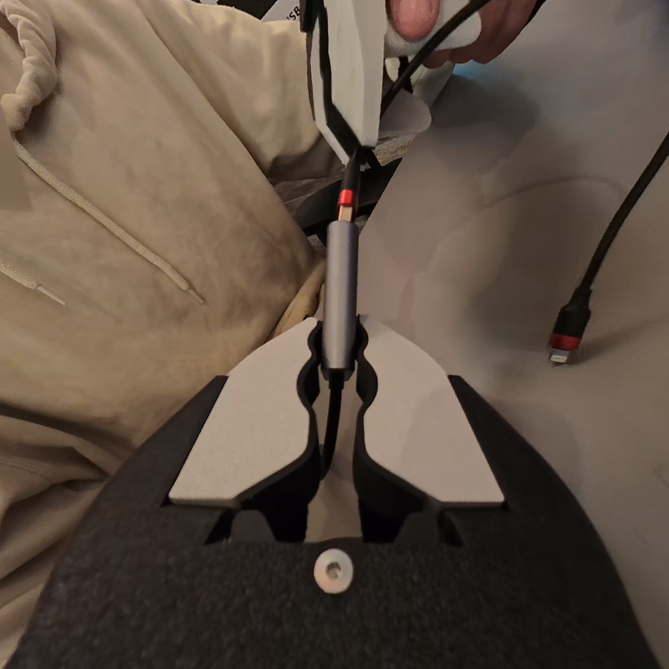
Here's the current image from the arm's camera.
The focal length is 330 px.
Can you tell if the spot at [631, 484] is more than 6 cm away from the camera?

Yes

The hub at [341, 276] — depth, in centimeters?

Approximately 11.1 cm

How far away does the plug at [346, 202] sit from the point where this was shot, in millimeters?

Approximately 121 mm

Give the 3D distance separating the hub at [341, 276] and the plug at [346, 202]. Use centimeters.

Approximately 3.1 cm

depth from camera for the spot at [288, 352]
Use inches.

Approximately 4.1 in

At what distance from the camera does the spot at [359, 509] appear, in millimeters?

Approximately 165 mm

